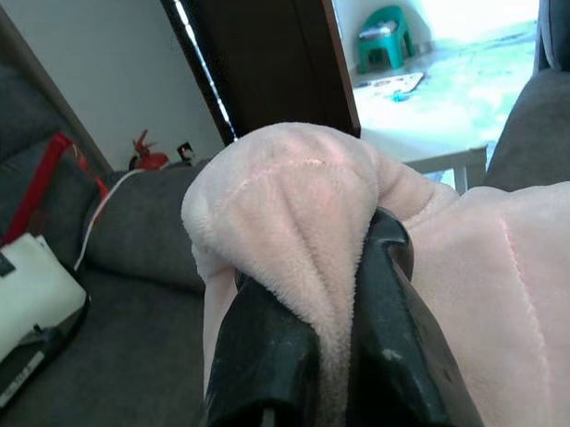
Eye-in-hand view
the spot at 87,285 range from camera (millimeters) = 831
the spot at 427,216 range from camera (millimeters) = 109
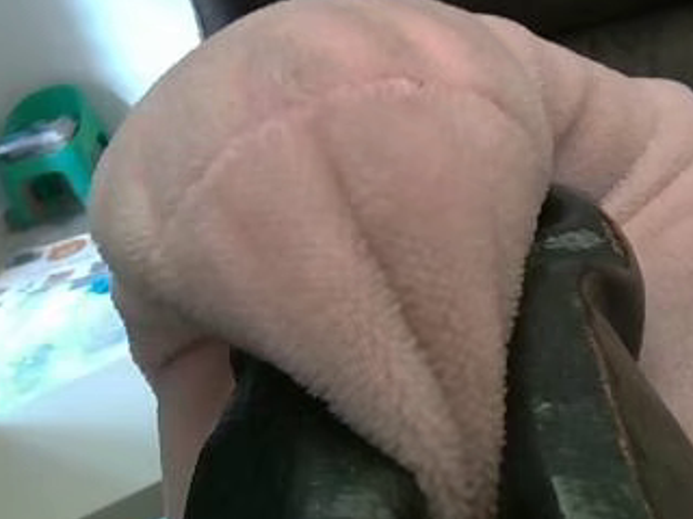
the spot at 410,312 range from camera (millimeters) = 61
the spot at 360,42 range from camera (millimeters) = 71
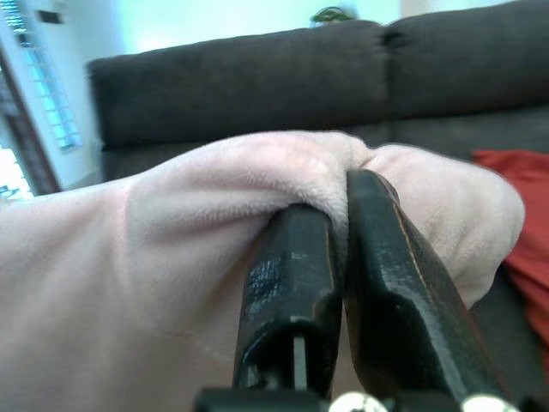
the spot at 117,363 range from camera (millimeters) = 102
the spot at 342,43 range from camera (millimeters) = 757
